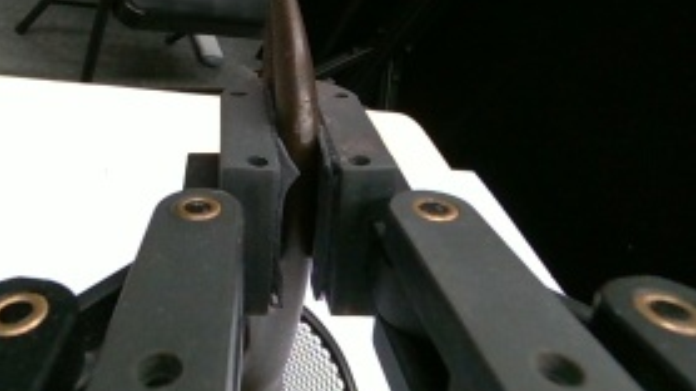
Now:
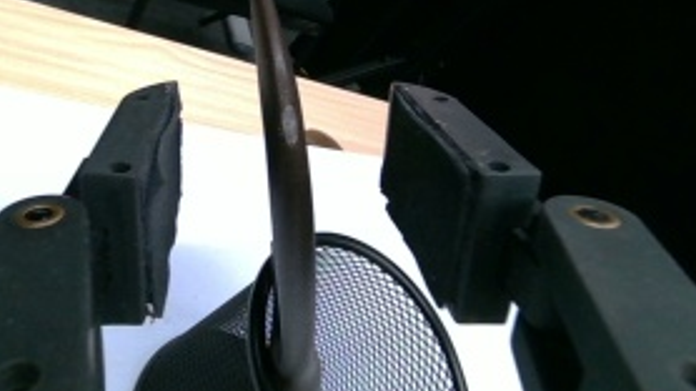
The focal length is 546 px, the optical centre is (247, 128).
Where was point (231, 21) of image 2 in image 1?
[197, 37]
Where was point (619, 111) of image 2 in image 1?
[583, 71]
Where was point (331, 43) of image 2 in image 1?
hidden
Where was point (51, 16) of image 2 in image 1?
out of view
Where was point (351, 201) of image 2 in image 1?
hidden
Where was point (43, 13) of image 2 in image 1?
out of view
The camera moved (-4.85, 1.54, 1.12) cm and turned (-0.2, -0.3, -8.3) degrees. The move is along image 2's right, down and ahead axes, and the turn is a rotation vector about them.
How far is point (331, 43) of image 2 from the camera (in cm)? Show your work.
In image 1: hidden, so can't triangulate
Depth by eye ≈ 153.3 cm
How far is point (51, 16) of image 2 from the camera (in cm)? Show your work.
In image 1: out of view, so can't triangulate
Depth by eye ≈ 36.0 cm
